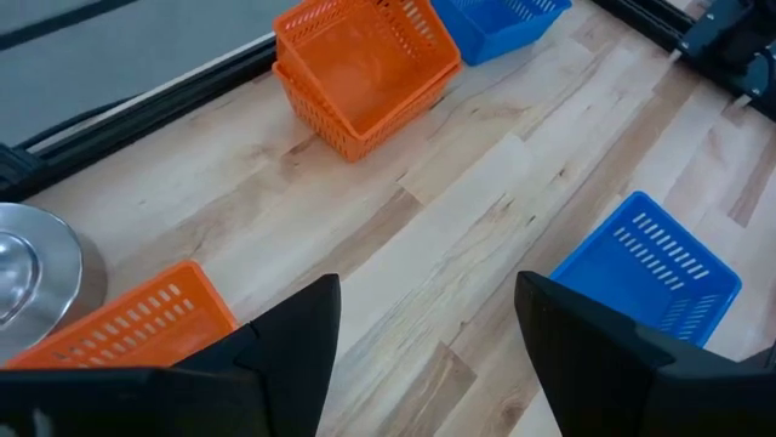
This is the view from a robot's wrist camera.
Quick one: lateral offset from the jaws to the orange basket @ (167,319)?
17.5 cm to the left
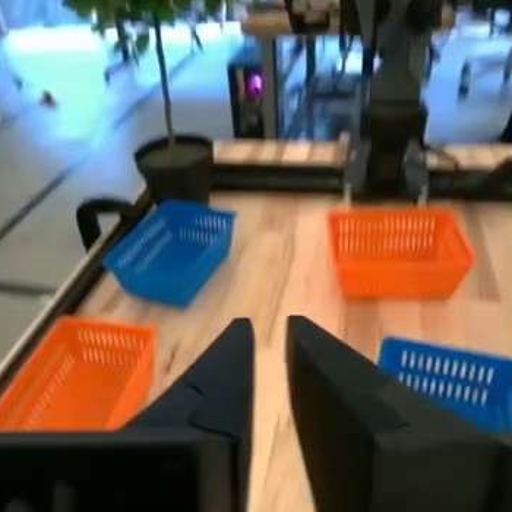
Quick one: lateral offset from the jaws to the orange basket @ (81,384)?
15.7 cm to the left
